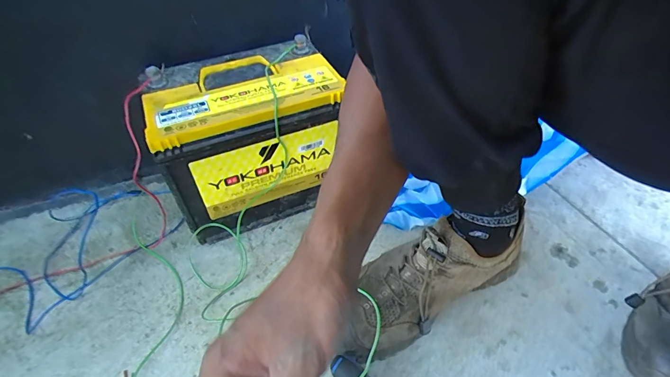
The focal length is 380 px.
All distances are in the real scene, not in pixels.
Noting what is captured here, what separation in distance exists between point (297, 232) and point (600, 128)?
16.07 inches

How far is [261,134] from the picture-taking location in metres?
0.47

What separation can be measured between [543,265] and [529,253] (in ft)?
0.07

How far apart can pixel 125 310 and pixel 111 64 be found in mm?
316

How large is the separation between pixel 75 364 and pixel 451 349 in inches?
17.58

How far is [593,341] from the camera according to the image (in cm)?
43.7

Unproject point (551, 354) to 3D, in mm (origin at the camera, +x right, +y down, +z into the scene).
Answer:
(254, 195, 440)

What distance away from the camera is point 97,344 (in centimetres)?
46.6

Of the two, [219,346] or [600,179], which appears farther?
[600,179]

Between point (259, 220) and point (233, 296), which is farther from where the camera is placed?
point (259, 220)

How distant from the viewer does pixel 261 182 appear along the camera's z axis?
0.53 meters

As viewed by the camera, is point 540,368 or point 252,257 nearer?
point 540,368

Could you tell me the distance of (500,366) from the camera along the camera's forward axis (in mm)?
434

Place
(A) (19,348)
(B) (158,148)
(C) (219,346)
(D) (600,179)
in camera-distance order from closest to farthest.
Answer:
(C) (219,346), (B) (158,148), (A) (19,348), (D) (600,179)

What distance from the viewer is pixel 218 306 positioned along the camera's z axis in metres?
0.50

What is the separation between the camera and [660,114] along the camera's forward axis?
10.82 inches

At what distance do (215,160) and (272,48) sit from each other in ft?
0.70

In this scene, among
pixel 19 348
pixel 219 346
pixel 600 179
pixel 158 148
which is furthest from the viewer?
pixel 600 179

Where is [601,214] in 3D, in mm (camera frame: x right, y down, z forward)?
(411, 40, 579)

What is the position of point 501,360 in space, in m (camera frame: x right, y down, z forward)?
(0.194, 0.201, 0.438)

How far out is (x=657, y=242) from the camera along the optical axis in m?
0.56

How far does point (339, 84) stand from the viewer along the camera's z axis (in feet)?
1.62

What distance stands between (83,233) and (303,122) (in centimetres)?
43.3
